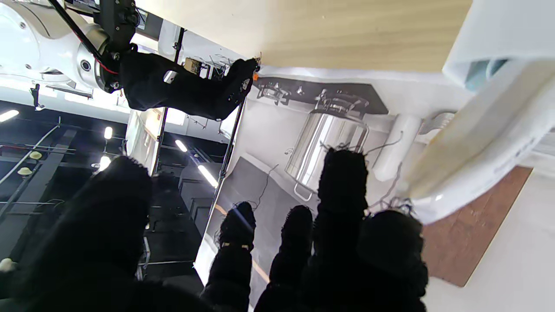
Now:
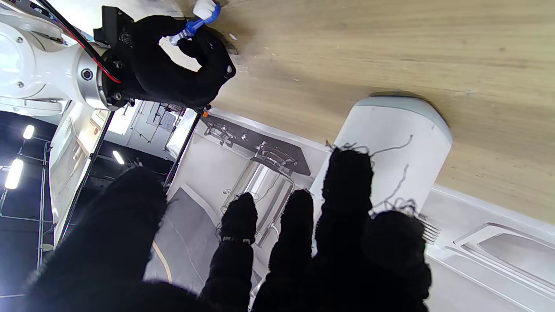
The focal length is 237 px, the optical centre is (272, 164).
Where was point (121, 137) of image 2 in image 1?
[180, 127]
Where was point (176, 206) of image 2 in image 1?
[239, 174]
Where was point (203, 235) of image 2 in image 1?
[271, 198]
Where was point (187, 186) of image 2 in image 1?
[248, 153]
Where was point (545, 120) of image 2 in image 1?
out of view
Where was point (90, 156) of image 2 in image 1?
[157, 139]
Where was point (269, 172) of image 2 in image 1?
[334, 121]
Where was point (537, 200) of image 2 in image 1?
out of view
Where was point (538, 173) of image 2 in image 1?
out of view
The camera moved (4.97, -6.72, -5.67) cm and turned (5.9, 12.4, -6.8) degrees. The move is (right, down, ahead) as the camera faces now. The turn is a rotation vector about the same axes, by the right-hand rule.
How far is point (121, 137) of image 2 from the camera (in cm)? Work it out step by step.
Same point in image 1: (180, 127)
Lens distortion: small
With the camera's turn undone = (180, 127) rotated by (-5.9, -12.4, 6.8) degrees = (121, 134)
Parallax in y = 134 − 137 = -3 px, too small to triangulate
Depth by eye ≈ 480.5 cm
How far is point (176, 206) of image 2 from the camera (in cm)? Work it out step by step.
Same point in image 1: (239, 174)
Lens distortion: small
With the camera's turn undone = (239, 174) rotated by (-5.9, -12.4, 6.8) degrees = (181, 193)
Parallax in y = 193 − 206 = -13 px
Pixels from centre = 193 − 164 = 29 px
Depth = (focal length × move down − pixels from centre × move ahead) ÷ parallax = (237 × (-6.72) − 29 × (-5.67)) ÷ (-13) = (-1592.64 − (-164.43)) ÷ (-13) = -1428.21 ÷ (-13) = 109.9 cm
